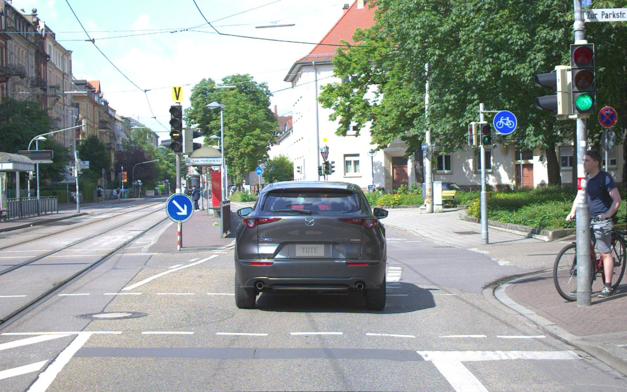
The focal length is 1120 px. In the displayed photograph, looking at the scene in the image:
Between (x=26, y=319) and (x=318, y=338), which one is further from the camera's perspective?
(x=26, y=319)

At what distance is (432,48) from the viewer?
109 ft

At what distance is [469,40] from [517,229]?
556 centimetres

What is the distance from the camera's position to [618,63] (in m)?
31.4

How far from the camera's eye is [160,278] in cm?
1754

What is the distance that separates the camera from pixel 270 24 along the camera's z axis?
47.6 m

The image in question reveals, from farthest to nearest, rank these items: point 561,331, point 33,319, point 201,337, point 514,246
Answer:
point 514,246, point 33,319, point 561,331, point 201,337

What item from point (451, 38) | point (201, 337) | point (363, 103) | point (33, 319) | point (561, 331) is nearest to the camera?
point (201, 337)

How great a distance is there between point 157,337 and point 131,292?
175 inches

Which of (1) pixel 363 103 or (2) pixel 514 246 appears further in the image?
(1) pixel 363 103

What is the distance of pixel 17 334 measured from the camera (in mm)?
11080

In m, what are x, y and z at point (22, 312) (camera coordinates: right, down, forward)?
(-3.37, 1.39, 13.04)

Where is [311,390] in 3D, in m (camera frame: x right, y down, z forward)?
(0.00, 1.45, 8.20)

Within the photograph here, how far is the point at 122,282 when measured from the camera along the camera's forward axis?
1675cm

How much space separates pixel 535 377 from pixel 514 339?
233 cm

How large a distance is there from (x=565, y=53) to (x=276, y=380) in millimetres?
23778

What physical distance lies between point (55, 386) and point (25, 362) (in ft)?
3.94

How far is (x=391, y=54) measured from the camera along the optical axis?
7565 centimetres

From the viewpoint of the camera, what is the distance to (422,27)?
33.1 meters

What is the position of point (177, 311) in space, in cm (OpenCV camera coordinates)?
(-154, 136, 1286)

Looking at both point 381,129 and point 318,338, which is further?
point 381,129

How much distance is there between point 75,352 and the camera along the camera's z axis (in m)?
9.82

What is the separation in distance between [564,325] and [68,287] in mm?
7747
